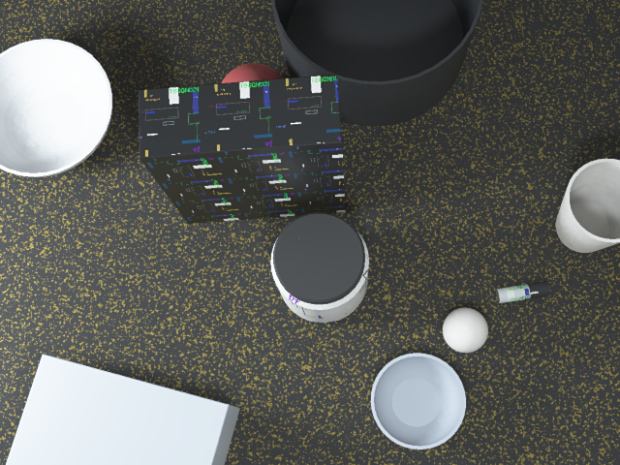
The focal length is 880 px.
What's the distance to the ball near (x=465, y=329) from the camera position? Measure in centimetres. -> 81.5 centimetres.
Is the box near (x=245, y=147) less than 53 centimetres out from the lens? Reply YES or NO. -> NO.
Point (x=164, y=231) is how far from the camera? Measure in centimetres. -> 89.6 centimetres.
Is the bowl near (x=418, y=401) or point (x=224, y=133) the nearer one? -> Point (x=224, y=133).
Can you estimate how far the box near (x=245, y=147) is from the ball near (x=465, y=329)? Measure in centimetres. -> 27.9 centimetres.
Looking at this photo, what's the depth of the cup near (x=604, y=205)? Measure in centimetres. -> 86.6 centimetres.
